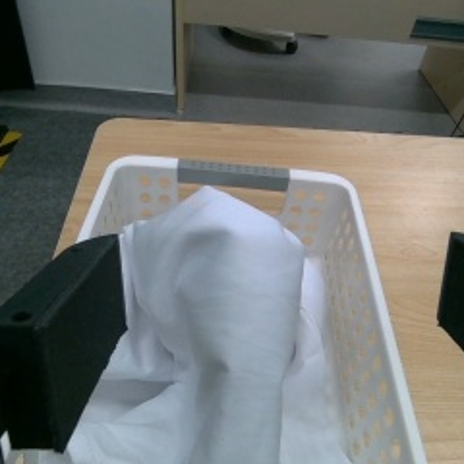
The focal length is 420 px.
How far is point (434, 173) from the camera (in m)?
0.449
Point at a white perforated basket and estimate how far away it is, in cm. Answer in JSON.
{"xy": [370, 319], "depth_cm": 23.2}
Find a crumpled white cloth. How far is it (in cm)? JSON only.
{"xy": [223, 290], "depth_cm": 17.5}
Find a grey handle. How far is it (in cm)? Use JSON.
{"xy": [232, 173], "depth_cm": 29.6}
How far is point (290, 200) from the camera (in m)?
0.311
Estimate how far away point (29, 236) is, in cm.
113.7
